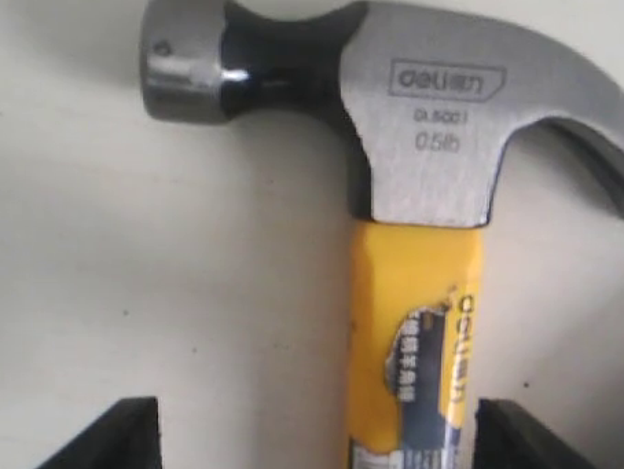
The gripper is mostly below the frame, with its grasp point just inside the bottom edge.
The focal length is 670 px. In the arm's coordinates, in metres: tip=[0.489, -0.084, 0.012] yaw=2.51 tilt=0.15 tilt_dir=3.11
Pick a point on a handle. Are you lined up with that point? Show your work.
Handle: at (415, 273)
Going straight down, the gripper lands at: (306, 371)
Offset right in the image: about 0.018 m
Offset up in the image: about 0.028 m
Image right, in the arm's axes = (cos(yaw), sin(yaw)) = (cos(2.51), sin(2.51)) = (-0.807, 0.590)
Image up, in the arm's axes = (-sin(yaw), cos(yaw)) = (-0.590, -0.807)
Move = offset right * image right + offset up * image up = 0.018 * (-0.807, 0.590) + 0.028 * (-0.590, -0.807) = (-0.031, -0.012) m
Goal = tip + move = (0.489, -0.084) + (-0.031, -0.012) = (0.458, -0.096) m
Distance to move = sqrt((-0.031)^2 + (-0.012)^2) = 0.033 m
Lined up (within 0.02 m)? 0.033 >= 0.02, so no
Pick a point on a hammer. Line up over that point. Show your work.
Hammer: at (424, 91)
Going straight down, the gripper lands at: (306, 371)
Offset right in the image: about 0.017 m
Offset up in the image: about 0.061 m
Image right, in the arm's axes = (cos(yaw), sin(yaw)) = (cos(2.51), sin(2.51)) = (-0.807, 0.590)
Image up, in the arm's axes = (-sin(yaw), cos(yaw)) = (-0.590, -0.807)
Move = offset right * image right + offset up * image up = 0.017 * (-0.807, 0.590) + 0.061 * (-0.590, -0.807) = (-0.050, -0.039) m
Goal = tip + move = (0.489, -0.084) + (-0.050, -0.039) = (0.439, -0.123) m
Distance to move = sqrt((-0.050)^2 + (-0.039)^2) = 0.063 m
Lined up already (within 0.02 m)? 0.063 >= 0.02, so no
